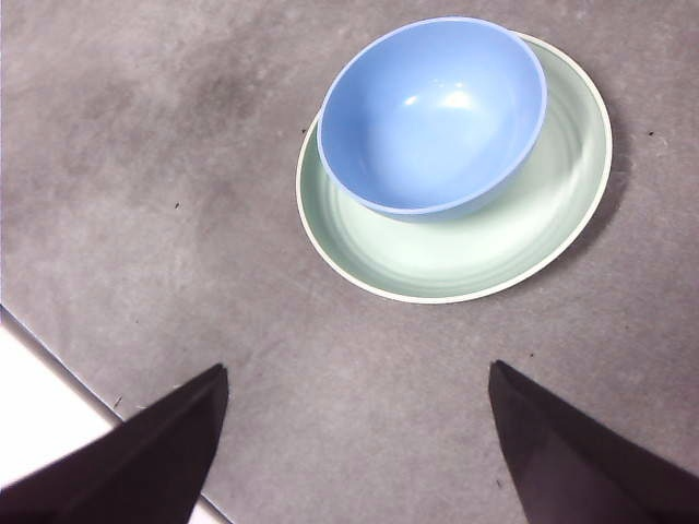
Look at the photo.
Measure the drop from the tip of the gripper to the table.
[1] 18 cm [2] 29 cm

[1] 18 cm

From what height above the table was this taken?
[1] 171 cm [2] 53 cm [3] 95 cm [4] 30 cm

[4] 30 cm

